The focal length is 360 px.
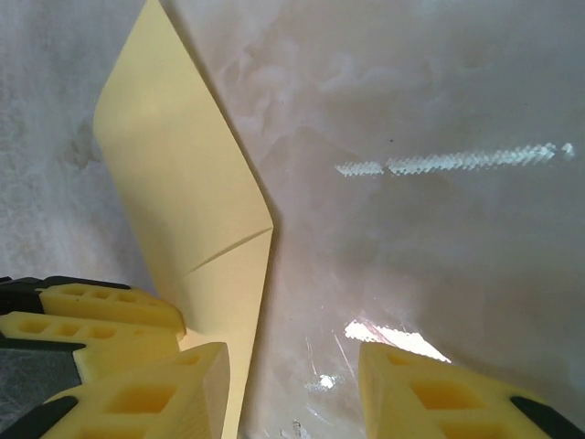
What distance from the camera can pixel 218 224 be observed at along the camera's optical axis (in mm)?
151

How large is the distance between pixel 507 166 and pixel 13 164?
1.411ft

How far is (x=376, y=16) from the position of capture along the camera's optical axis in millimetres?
91

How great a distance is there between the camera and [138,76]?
17.0 centimetres

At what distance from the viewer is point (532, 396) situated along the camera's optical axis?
6.4 centimetres

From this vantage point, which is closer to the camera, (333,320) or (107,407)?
(107,407)

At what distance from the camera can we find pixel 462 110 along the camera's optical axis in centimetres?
8.2

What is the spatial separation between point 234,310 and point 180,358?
75 mm

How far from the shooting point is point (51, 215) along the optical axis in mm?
302

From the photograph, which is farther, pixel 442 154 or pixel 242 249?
pixel 242 249

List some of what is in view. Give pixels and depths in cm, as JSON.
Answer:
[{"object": "paper", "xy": [183, 183], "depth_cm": 16.2}]

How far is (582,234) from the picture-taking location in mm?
72

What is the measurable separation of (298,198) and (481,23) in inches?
2.66

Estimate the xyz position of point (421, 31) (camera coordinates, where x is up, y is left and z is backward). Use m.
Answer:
(0.046, -0.031, -0.085)

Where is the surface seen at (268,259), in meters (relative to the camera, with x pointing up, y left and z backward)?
(-0.013, 0.009, -0.135)

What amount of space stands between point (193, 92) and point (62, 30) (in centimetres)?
13.7

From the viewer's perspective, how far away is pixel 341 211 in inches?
4.32

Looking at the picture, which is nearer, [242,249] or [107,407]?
[107,407]
